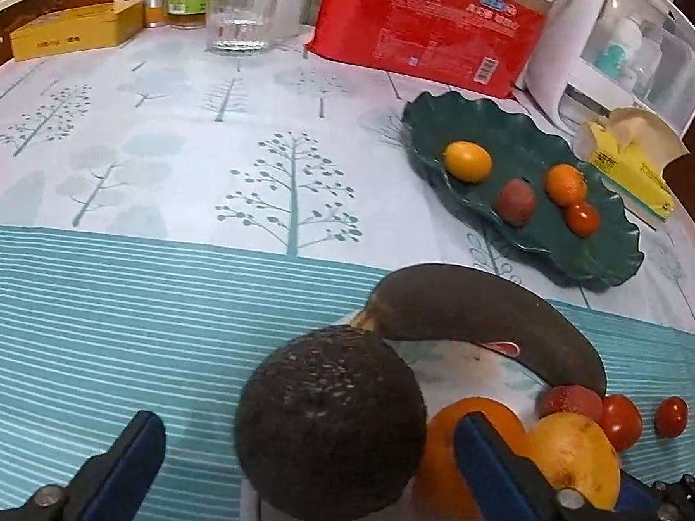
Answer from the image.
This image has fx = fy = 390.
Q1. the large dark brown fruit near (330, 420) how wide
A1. Approx. 0.057 metres

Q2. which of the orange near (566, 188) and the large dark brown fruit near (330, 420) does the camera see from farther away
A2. The orange

